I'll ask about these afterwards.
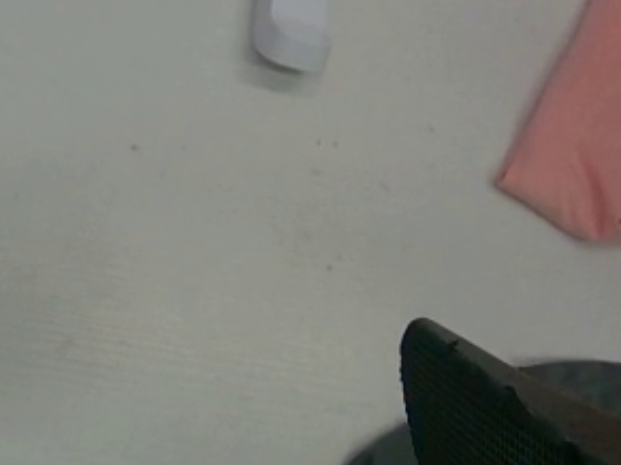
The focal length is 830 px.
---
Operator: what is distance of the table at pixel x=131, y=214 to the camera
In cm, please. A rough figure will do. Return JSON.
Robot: {"answer_cm": 35}
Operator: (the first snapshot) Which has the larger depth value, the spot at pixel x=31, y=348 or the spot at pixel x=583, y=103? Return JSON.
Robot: {"answer": "spot at pixel x=583, y=103"}
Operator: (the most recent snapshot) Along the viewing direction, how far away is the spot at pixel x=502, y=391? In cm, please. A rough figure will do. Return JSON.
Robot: {"answer_cm": 11}
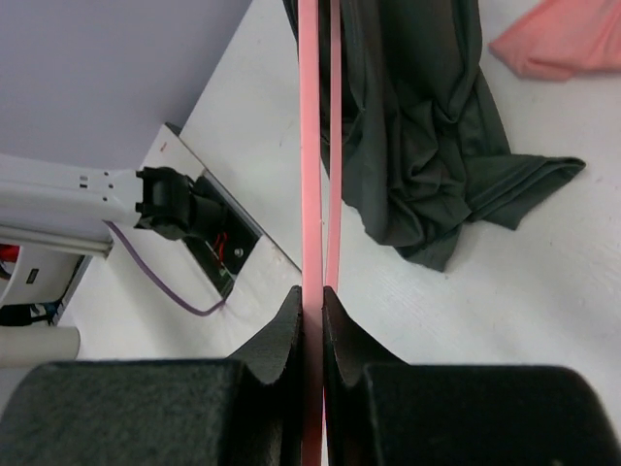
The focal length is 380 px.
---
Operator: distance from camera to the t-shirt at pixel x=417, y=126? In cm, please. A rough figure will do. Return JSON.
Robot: {"answer_cm": 40}
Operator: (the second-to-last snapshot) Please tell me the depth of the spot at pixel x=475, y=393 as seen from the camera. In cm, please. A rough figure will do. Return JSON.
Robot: {"answer_cm": 12}
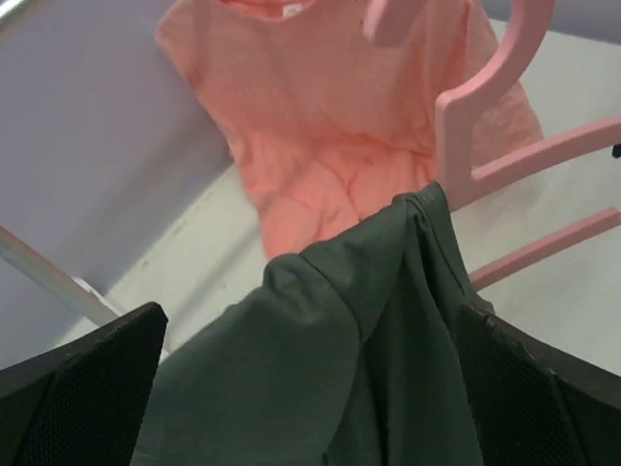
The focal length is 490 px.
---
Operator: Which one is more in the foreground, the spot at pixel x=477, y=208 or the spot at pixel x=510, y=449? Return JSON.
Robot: {"answer": "spot at pixel x=510, y=449"}
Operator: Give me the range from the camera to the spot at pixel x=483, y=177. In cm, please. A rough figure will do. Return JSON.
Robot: {"answer_cm": 23}
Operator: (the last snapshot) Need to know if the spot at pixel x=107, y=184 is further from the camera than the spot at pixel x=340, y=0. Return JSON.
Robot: {"answer": true}
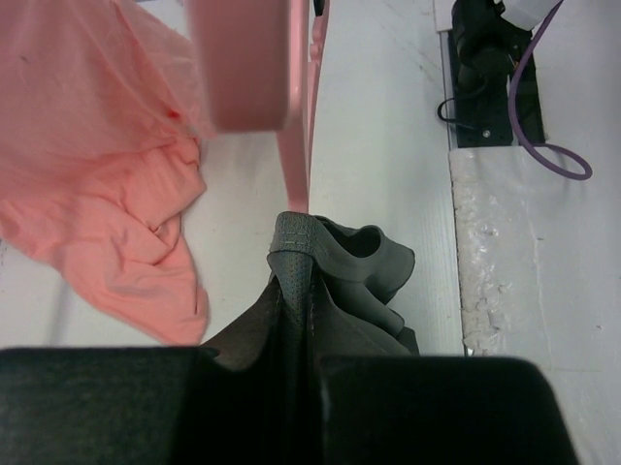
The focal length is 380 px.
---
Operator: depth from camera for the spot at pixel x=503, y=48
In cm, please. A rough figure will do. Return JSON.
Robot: {"answer_cm": 42}
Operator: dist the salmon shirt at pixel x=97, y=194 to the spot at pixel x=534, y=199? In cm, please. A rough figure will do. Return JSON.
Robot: {"answer_cm": 62}
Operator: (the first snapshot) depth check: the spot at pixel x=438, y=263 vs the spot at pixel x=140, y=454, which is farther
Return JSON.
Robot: {"answer": "spot at pixel x=438, y=263"}
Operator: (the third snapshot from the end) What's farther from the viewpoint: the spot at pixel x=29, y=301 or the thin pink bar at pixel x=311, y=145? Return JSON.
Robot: {"answer": "spot at pixel x=29, y=301"}
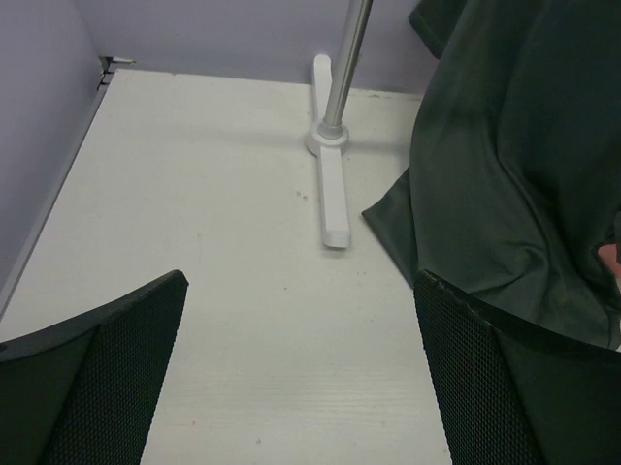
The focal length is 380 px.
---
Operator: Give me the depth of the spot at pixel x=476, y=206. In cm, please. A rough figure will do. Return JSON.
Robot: {"answer_cm": 49}
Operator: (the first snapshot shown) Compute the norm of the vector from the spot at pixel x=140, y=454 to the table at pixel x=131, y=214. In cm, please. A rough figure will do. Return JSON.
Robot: {"answer_cm": 10}
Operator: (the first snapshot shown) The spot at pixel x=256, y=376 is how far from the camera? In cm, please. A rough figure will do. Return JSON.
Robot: {"answer_cm": 36}
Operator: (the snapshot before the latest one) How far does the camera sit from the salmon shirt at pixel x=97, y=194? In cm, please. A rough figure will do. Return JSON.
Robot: {"answer_cm": 57}
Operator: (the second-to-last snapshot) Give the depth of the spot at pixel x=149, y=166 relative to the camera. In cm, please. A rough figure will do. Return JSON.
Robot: {"answer_cm": 55}
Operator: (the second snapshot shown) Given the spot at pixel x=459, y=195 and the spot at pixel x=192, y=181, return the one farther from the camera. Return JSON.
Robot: {"answer": "spot at pixel x=192, y=181"}
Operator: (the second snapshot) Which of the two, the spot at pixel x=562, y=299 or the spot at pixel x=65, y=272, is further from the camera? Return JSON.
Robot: {"answer": "spot at pixel x=65, y=272"}
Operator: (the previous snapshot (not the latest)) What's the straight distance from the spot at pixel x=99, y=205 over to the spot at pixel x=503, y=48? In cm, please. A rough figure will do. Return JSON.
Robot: {"answer_cm": 57}
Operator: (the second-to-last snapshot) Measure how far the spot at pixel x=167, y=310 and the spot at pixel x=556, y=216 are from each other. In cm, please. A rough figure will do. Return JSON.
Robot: {"answer_cm": 52}
